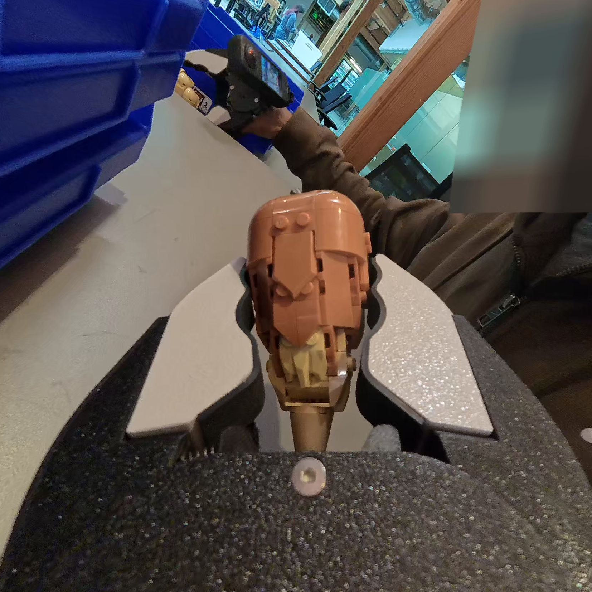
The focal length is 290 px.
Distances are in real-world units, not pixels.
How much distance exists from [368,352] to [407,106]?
1609mm

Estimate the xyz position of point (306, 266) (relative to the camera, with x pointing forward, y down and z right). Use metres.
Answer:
(0.096, -0.010, 0.004)

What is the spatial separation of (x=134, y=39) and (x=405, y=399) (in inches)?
5.74

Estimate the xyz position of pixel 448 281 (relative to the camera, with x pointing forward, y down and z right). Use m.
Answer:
(0.337, -0.018, 0.185)

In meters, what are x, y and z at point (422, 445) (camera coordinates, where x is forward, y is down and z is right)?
(0.065, 0.033, 0.028)

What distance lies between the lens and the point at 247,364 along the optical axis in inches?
3.04

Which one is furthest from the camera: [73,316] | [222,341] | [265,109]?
[265,109]

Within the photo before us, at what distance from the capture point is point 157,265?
19.3 centimetres

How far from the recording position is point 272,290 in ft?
0.342

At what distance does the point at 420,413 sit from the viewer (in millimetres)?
64

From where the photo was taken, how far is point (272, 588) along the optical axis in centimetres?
4.1

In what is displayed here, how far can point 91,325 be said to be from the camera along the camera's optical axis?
0.147 m

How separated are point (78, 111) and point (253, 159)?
34.7 cm

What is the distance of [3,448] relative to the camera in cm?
10.7

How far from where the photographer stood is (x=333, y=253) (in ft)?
0.323

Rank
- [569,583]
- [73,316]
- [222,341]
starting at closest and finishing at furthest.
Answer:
[569,583] → [222,341] → [73,316]

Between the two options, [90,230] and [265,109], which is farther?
[265,109]

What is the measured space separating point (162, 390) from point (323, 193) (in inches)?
3.16

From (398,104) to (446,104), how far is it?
9.929ft

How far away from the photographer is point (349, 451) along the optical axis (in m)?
0.202

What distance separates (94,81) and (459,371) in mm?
142

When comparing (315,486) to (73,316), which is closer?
(315,486)

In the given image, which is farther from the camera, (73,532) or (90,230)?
(90,230)
